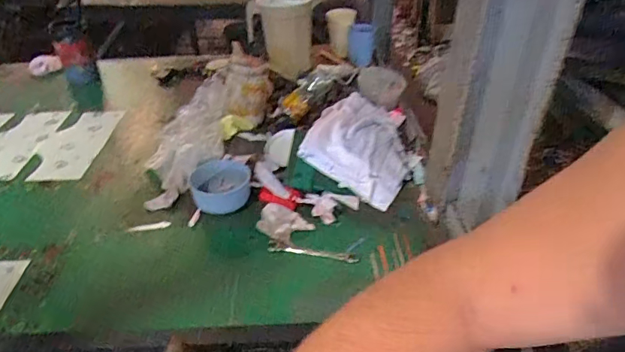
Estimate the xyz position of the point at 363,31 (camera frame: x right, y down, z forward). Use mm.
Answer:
(147, -412, 1284)

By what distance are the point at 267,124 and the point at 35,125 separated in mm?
558

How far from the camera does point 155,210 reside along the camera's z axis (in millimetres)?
829

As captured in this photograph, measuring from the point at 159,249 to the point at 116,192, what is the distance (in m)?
0.184

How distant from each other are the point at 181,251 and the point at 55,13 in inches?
72.99

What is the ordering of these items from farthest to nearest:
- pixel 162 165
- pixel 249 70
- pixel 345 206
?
pixel 249 70
pixel 162 165
pixel 345 206

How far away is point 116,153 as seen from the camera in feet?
3.316

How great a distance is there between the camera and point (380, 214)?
79.4 centimetres

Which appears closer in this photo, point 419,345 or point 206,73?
point 419,345

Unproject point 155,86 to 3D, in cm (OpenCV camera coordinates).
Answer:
(-45.8, -25.9, 131.0)

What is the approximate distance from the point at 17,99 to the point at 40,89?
0.067m

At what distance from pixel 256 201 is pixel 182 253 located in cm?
16.2

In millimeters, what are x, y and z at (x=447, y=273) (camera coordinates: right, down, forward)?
(107, 77, 357)

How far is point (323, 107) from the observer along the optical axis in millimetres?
1055

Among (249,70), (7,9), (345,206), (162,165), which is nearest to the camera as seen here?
(345,206)

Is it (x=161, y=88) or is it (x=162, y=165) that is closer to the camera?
(x=162, y=165)

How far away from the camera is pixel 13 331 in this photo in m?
0.582

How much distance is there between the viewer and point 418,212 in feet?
2.660

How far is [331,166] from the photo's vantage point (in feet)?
2.713

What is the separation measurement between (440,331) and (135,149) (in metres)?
0.870

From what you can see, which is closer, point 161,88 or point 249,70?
point 249,70

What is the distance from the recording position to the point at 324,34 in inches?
56.23

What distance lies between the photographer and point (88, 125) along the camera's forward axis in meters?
1.052
